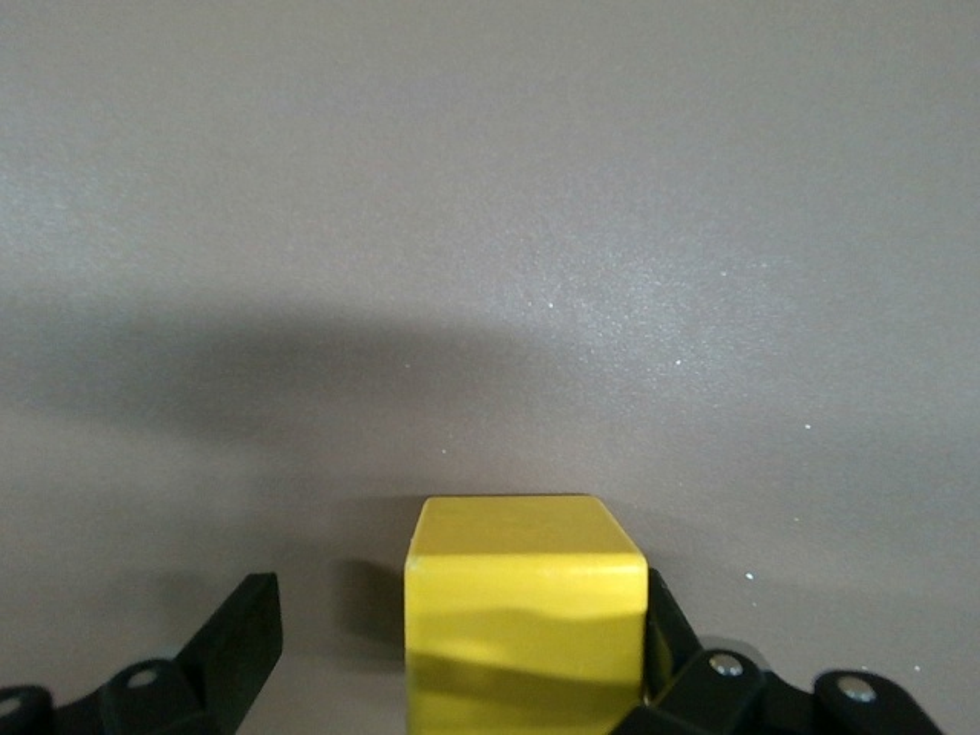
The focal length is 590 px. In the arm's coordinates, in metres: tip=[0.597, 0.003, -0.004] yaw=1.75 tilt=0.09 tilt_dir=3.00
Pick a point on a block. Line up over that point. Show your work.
Block: at (524, 614)
Where the gripper would land: (454, 585)
Offset right in the picture ~ 0.015 m
Offset up in the picture ~ 0.011 m (measured in the arm's xy plane; from this camera angle, the point appears below the landing spot)
Picture right, in the arm's axes = (cos(yaw), sin(yaw)) = (cos(1.75), sin(1.75)) = (-0.178, 0.984)
Picture up, in the arm's axes = (-sin(yaw), cos(yaw)) = (-0.984, -0.178)
Move = offset right * picture right + offset up * picture up = 0.015 * (-0.178, 0.984) + 0.011 * (-0.984, -0.178) = (-0.013, 0.013) m
Goal = tip + move = (0.597, 0.003) + (-0.013, 0.013) = (0.584, 0.016) m
Length of the move = sqrt((-0.013)**2 + 0.013**2) = 0.018 m
Lined up to begin with (within 0.02 m)? 0.018 < 0.02, so yes
